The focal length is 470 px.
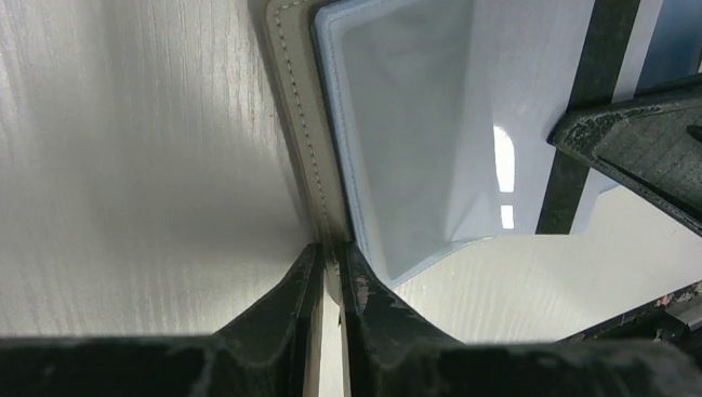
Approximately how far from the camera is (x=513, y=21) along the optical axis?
134 millimetres

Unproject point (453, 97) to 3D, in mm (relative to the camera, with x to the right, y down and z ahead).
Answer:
(30, -30, 140)

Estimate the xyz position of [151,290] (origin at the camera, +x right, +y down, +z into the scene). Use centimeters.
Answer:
(-5.6, 2.6, 12.9)

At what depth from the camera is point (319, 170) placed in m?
0.133

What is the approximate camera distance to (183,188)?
120mm

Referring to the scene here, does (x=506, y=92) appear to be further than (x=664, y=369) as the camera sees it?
Yes

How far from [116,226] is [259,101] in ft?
0.158

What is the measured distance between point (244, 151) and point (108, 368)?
0.311 feet

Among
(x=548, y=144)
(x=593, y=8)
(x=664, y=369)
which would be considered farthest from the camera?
(x=548, y=144)

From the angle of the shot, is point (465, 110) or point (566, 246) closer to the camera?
point (465, 110)

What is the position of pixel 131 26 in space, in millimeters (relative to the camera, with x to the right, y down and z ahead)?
(-48, -37, 99)

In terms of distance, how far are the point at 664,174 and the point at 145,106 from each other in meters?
0.151

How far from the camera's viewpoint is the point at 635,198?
0.231 meters

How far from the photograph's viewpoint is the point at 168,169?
0.116 m

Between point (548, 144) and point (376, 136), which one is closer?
point (376, 136)

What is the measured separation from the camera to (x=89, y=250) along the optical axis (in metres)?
0.115

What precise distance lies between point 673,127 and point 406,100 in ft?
0.261

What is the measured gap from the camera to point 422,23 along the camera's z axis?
0.414ft

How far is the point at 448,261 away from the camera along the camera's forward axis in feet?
0.604

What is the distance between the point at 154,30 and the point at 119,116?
21 millimetres

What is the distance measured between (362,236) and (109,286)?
0.073 meters

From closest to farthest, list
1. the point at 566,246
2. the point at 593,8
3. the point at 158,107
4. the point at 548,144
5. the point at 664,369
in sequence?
1. the point at 664,369
2. the point at 158,107
3. the point at 593,8
4. the point at 548,144
5. the point at 566,246

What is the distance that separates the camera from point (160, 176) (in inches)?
4.57
